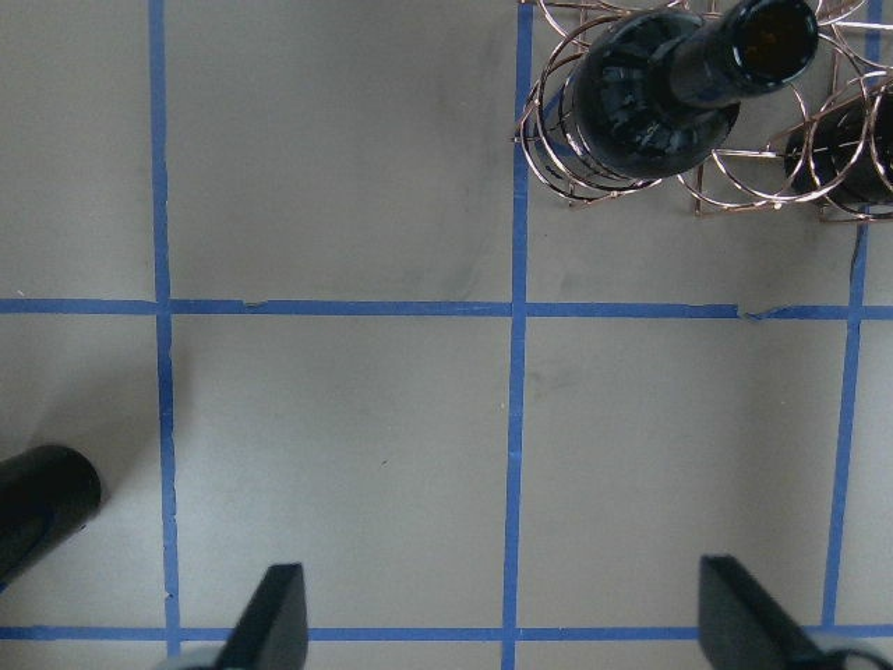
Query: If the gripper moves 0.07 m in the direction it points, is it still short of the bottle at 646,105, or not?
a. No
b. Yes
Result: b.
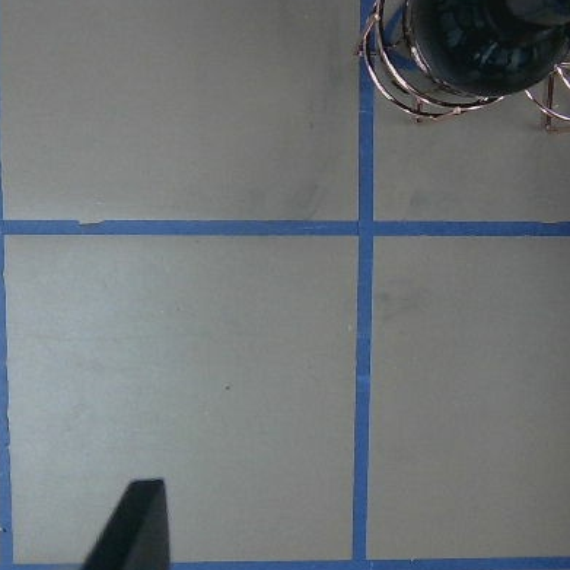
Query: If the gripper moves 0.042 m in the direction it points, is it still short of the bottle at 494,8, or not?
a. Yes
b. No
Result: a.
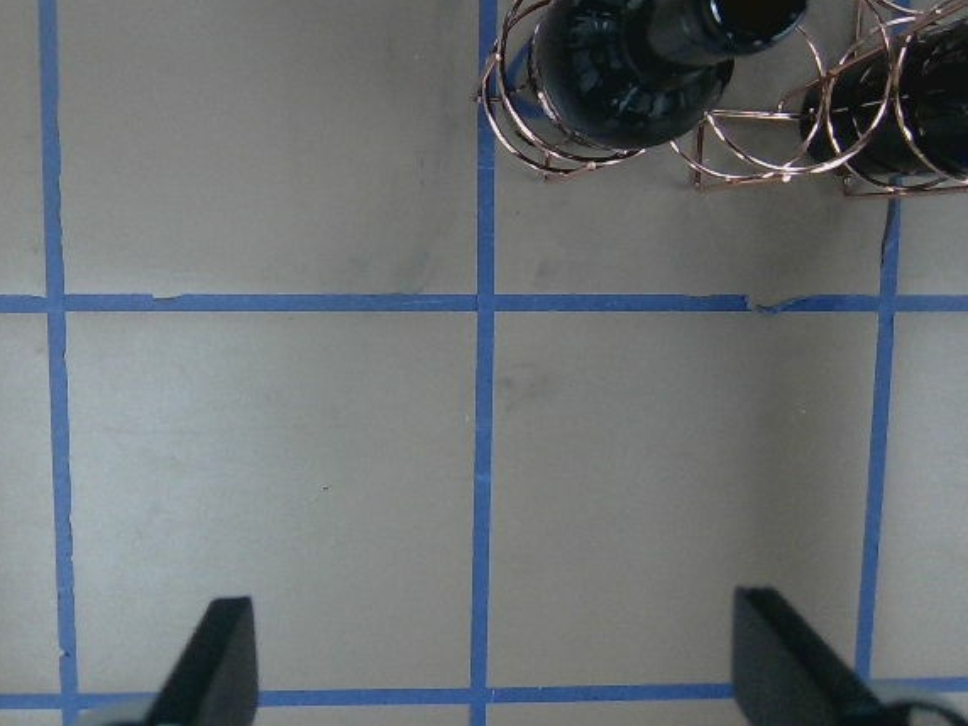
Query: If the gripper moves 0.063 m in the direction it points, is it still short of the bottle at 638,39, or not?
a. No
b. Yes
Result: b.
